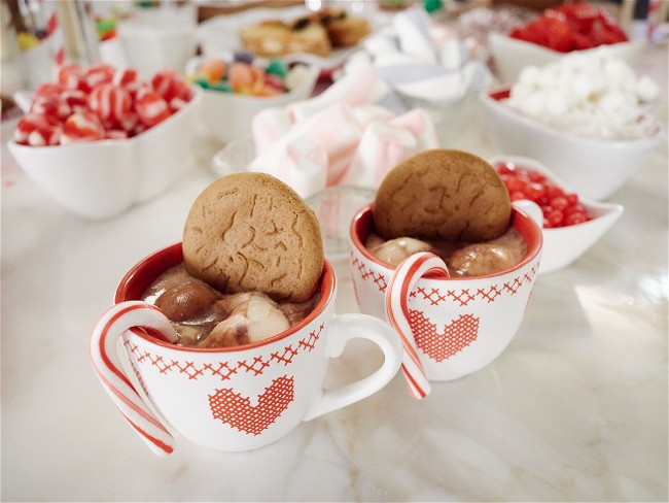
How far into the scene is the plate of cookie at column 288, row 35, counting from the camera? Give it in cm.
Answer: 86.4 cm
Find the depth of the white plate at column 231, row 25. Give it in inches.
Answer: 36.1 in
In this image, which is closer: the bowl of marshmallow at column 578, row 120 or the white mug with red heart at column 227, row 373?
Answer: The white mug with red heart
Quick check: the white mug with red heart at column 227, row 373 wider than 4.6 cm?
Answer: Yes
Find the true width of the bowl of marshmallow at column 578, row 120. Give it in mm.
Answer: 131 mm
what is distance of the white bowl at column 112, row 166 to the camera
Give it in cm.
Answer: 57.5 cm
